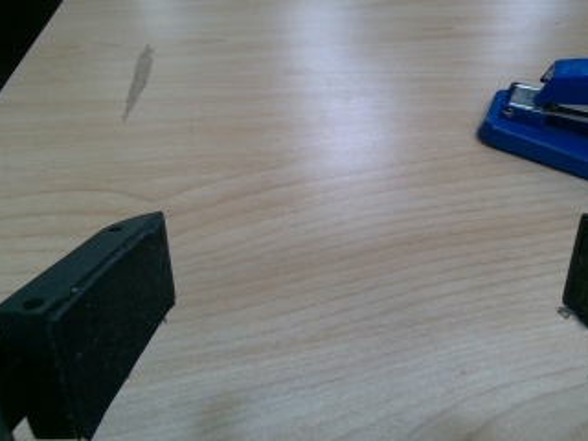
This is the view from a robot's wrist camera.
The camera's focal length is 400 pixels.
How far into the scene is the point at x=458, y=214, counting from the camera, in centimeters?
16.6 centimeters
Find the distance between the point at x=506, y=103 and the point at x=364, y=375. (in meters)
0.166 meters
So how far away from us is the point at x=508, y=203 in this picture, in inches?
6.7 inches
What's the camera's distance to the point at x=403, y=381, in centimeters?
11.8 centimeters
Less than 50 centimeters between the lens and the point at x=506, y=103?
Yes
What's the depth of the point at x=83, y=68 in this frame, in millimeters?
253 millimeters
